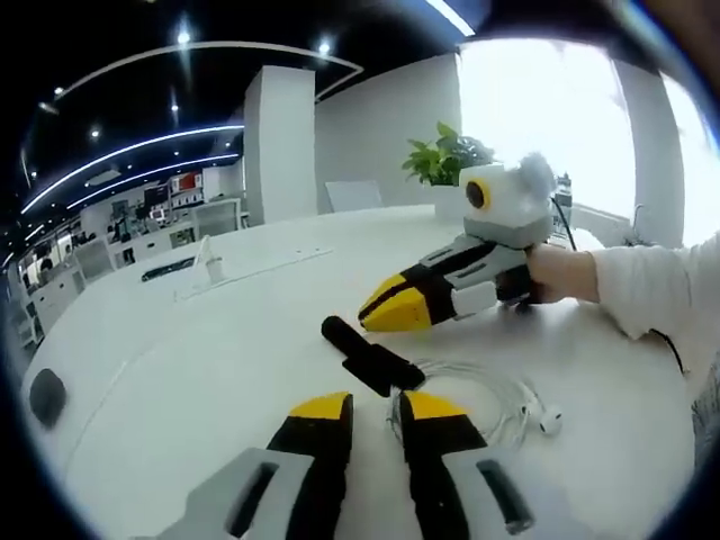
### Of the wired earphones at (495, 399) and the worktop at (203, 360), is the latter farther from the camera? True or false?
true

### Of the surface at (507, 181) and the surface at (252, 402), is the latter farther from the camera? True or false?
false

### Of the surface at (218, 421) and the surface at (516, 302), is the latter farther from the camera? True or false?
true

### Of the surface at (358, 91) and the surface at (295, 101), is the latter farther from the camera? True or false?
false

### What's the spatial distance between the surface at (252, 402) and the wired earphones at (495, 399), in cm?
~15.1 centimeters

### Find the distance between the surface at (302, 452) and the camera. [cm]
~6.1 centimeters

